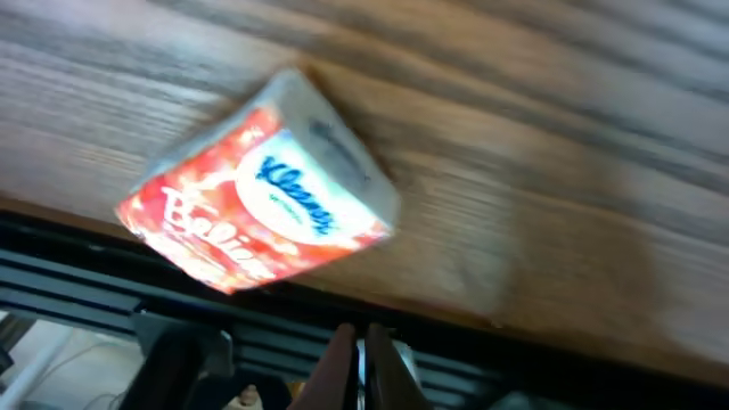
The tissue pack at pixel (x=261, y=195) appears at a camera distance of 9.3 centimetres.
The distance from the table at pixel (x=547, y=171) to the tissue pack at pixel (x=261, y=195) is 8.8 centimetres.
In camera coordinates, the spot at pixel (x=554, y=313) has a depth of 16.4 centimetres.
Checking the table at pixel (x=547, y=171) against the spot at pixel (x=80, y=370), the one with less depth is the table at pixel (x=547, y=171).
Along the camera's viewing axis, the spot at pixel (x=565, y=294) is 15.5 centimetres out.
